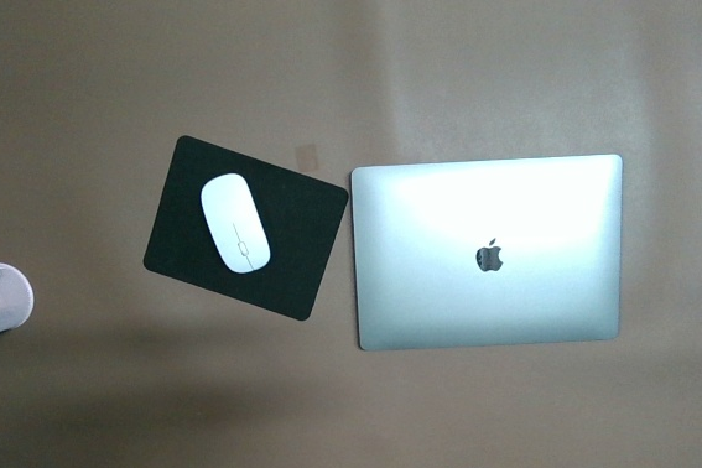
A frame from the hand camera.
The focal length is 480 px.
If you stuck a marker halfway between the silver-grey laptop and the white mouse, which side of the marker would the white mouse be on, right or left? Left.
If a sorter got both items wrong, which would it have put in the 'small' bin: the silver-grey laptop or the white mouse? The silver-grey laptop.
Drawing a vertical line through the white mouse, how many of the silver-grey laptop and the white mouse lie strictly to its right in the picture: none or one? One.
